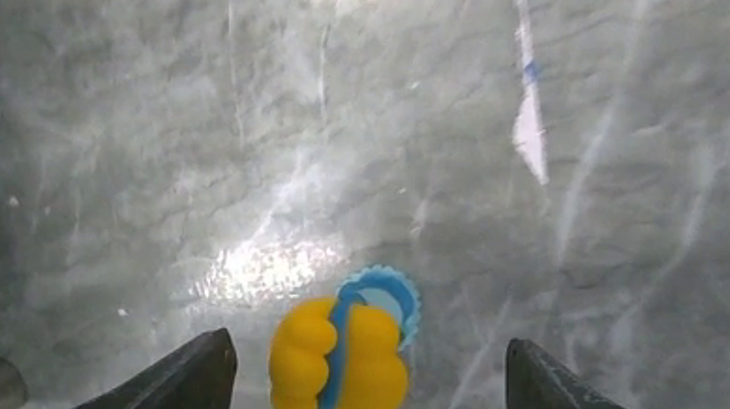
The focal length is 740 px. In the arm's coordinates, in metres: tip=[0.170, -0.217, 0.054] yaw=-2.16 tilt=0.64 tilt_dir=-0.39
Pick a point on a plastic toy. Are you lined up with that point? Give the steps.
Plastic toy: pixel (336, 368)
Going straight down, the gripper lands at: (372, 341)
Offset right in the picture ≈ -0.006 m
Offset up in the picture ≈ -0.005 m
Picture right, in the arm's axes = (cos(yaw), sin(yaw)) = (cos(-2.16), sin(-2.16)) = (-0.556, -0.831)
Picture up, in the arm's axes = (-sin(yaw), cos(yaw)) = (0.831, -0.556)
Move = offset right × picture right + offset up × picture up = -0.006 × (-0.556, -0.831) + (-0.005) × (0.831, -0.556) = (-0.001, 0.008) m
Target = tip + move = (0.170, -0.217) + (-0.001, 0.008) = (0.169, -0.209) m
Distance to move = √((-0.001)² + 0.008²) = 0.008 m
Lined up (within 0.02 m)? 0.008 < 0.02, so yes
